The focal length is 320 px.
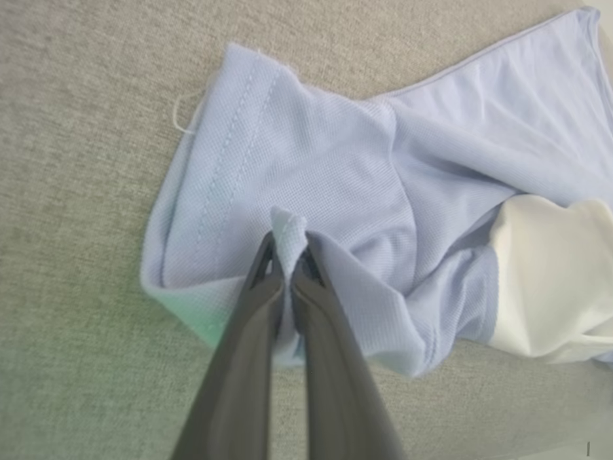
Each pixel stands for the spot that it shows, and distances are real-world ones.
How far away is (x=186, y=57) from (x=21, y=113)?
54 mm

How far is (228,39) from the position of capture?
112 millimetres

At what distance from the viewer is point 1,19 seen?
77 mm

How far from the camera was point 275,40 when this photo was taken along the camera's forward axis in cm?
12.3

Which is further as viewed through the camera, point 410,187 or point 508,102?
point 508,102

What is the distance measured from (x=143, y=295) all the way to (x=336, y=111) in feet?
0.338

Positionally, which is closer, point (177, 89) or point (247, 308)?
point (247, 308)

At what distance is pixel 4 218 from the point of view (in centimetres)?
8.0

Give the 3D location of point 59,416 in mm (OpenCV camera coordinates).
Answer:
(-75, 58, 90)

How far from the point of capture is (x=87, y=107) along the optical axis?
89 millimetres

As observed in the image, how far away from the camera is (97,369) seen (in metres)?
0.094

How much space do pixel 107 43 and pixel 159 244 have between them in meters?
0.066

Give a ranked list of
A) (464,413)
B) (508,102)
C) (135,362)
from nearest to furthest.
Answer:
(135,362), (464,413), (508,102)

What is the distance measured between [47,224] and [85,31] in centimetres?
6.1

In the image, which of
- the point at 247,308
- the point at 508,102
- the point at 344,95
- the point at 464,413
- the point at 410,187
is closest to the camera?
the point at 247,308

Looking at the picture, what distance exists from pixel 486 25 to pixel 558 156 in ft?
0.337

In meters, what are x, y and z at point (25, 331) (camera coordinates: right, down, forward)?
(-0.082, 0.030, 0.084)

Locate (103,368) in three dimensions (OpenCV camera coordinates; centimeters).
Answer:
(-6.4, 4.4, 9.5)

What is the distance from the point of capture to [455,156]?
0.170 m

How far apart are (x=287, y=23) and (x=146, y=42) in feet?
0.188

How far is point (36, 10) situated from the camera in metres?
0.081

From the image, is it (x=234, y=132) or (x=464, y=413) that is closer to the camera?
(x=234, y=132)

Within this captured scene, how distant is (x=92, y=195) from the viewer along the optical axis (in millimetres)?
91
